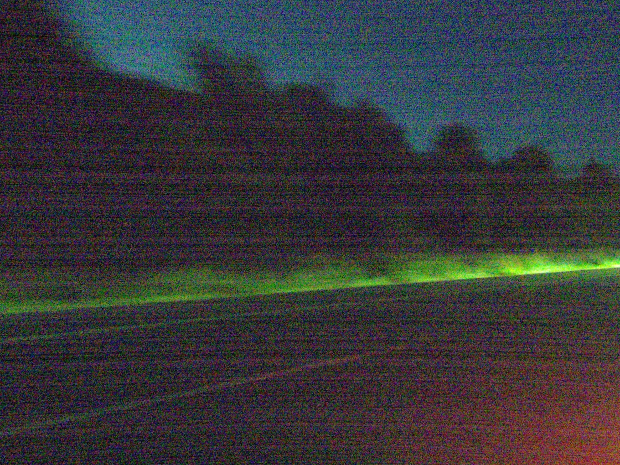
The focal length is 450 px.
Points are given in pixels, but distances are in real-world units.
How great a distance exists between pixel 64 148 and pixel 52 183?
2.03 meters

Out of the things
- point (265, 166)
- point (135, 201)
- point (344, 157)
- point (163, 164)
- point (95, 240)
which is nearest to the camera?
point (95, 240)

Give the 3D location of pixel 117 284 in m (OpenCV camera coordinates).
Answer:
(-4.64, 1.20, 11.12)

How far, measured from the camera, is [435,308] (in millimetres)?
10152

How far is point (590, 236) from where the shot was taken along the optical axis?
1558 inches

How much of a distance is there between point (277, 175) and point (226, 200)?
4.15 meters

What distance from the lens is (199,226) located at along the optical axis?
1647 centimetres

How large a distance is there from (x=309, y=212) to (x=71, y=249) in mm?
11144

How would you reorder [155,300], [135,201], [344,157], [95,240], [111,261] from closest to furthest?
[155,300], [111,261], [95,240], [135,201], [344,157]

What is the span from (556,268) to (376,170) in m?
11.6

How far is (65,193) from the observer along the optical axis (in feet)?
45.4

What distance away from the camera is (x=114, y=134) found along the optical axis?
16.0 m

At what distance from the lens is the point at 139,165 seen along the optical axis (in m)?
15.6

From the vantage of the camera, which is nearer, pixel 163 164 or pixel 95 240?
pixel 95 240

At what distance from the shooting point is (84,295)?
35.5 ft

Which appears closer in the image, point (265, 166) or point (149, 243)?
point (149, 243)

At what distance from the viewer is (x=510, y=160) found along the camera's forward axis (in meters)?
46.8

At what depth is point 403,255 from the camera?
57.5 ft

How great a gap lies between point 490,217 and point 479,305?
61.6 feet

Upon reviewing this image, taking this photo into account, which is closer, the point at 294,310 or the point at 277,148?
the point at 294,310

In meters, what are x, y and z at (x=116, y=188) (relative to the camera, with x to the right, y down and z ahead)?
(-6.11, -1.34, 14.59)

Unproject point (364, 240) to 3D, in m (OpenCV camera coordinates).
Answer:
(2.60, 0.38, 21.22)

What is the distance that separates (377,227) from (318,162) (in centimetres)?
482
